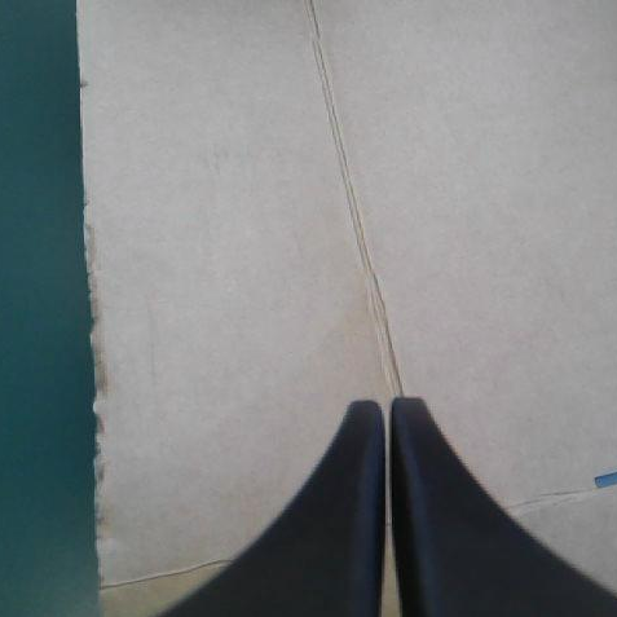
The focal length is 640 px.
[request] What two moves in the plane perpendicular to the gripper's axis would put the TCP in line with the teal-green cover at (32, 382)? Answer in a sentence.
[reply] In the gripper's own frame, pointing the fingers straight at the teal-green cover at (32, 382) calls for a shift of 12.8 centimetres left and 4.7 centimetres down.
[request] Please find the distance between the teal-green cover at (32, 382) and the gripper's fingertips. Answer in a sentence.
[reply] The gap between the jaw tips and the teal-green cover at (32, 382) is about 17.3 centimetres.
